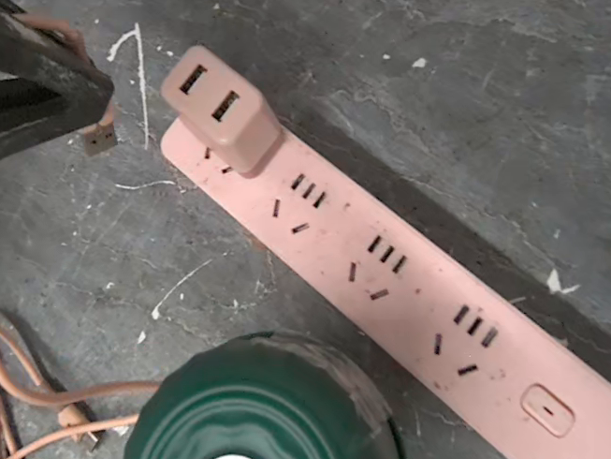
When the plug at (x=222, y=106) is spotted before the pink power strip during a straight side-to-side glance across the photo, toward which side, left or right, is the glance moving?
[A] left
[B] right
[B]
Turned a quarter turn counterclockwise, would the plug sit above the pink power strip in the picture?
[A] no
[B] yes
[A]
Going from the top of the image toward the bottom, which do you get to later: the plug or the pink power strip?
[A] the plug
[B] the pink power strip
[B]
